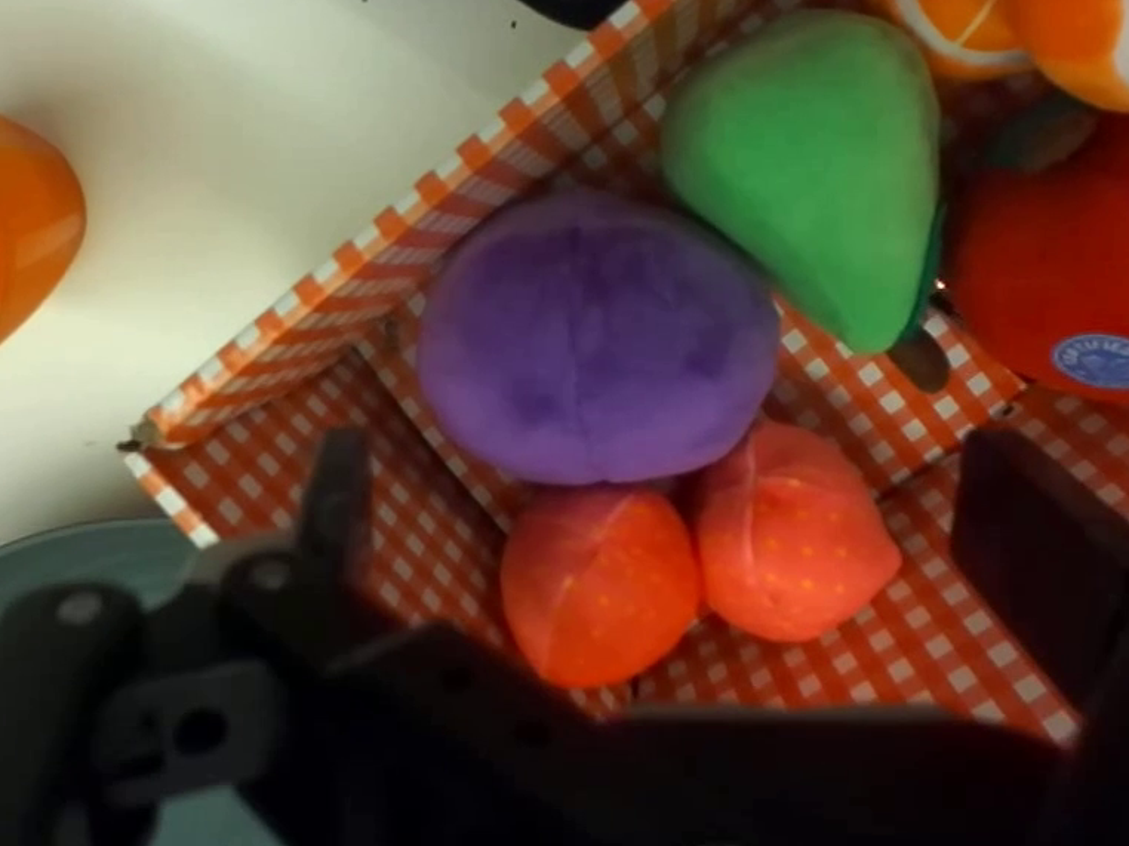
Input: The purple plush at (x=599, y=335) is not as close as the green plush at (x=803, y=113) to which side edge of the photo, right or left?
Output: right
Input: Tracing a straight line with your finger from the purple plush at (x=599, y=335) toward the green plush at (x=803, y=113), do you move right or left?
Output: right
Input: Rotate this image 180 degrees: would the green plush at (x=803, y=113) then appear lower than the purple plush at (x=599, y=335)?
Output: yes
